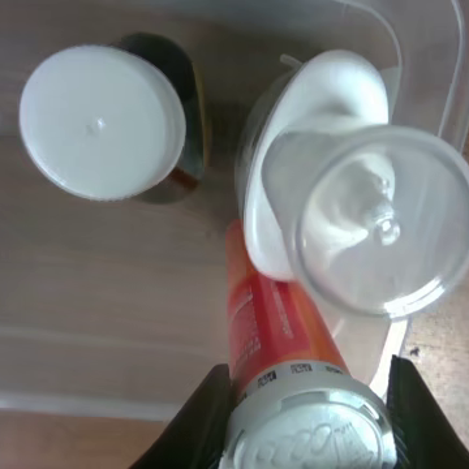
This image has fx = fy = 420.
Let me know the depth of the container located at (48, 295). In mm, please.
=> About 209 mm.
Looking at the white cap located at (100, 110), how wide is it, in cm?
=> About 3 cm.
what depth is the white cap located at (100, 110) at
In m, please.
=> About 0.08 m.
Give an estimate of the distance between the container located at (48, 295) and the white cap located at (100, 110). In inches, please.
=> About 6 in.
